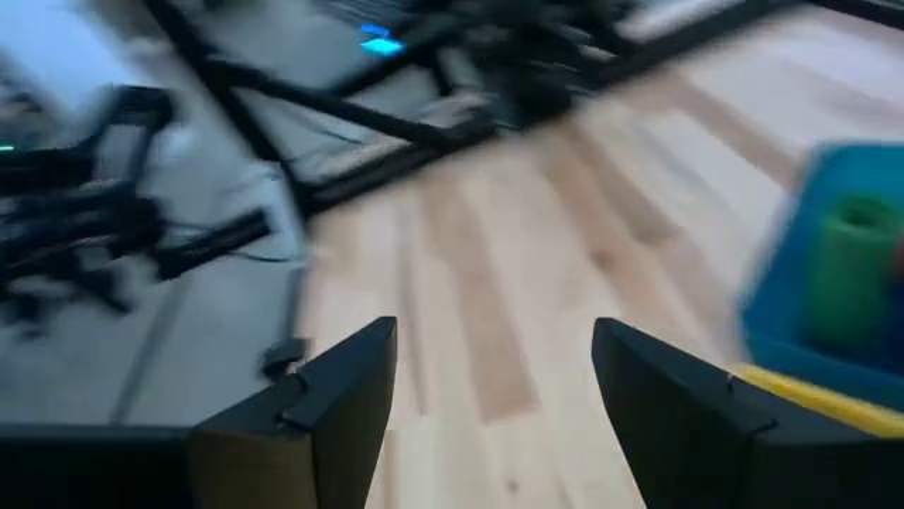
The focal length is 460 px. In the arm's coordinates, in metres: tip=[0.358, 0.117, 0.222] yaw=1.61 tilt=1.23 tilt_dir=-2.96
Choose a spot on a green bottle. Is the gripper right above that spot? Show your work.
Green bottle: at (855, 248)
Going straight down, the gripper lands: below the image
Offset right in the image ≈ 0.158 m
Offset up in the image ≈ 0.110 m
Image right, in the arm's axes = (cos(yaw), sin(yaw)) = (cos(1.61), sin(1.61)) = (-0.039, 0.999)
Image up, in the arm's axes = (-sin(yaw), cos(yaw)) = (-0.999, -0.039)
Move = offset right × image right + offset up × image up = 0.158 × (-0.039, 0.999) + 0.110 × (-0.999, -0.039) = (-0.116, 0.154) m
Goal = tip + move = (0.358, 0.117) + (-0.116, 0.154) = (0.242, 0.271) m
Distance to move = √((-0.116)² + 0.154²) = 0.193 m
Lined up (within 0.02 m)? 0.193 ≥ 0.02, so no
